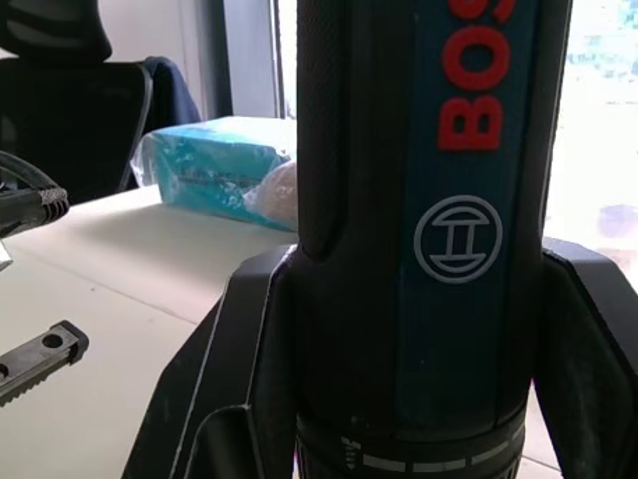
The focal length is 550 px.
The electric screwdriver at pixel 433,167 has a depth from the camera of 6.4 centimeters.
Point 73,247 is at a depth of 57.3 centimeters.
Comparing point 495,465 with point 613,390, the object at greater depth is point 495,465.
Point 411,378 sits 7.3 centimeters from the camera.
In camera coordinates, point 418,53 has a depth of 6.1 centimeters.
